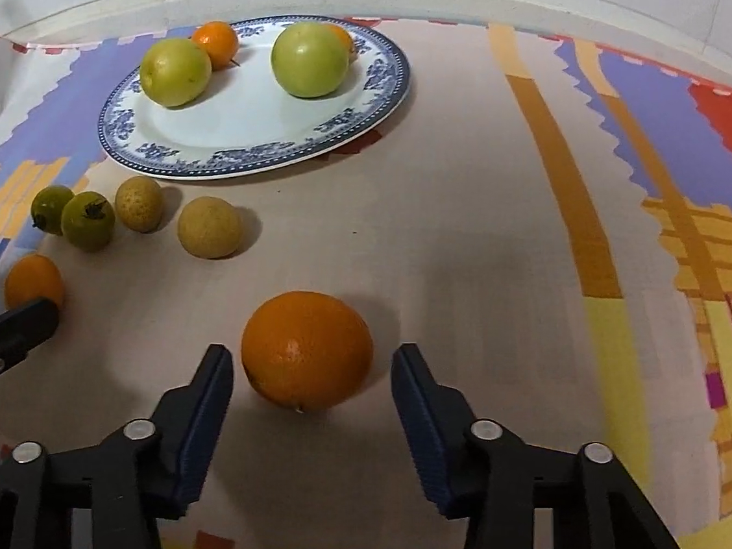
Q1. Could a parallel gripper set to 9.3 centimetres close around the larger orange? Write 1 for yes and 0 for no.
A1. 1

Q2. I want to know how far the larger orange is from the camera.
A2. 10.5 centimetres

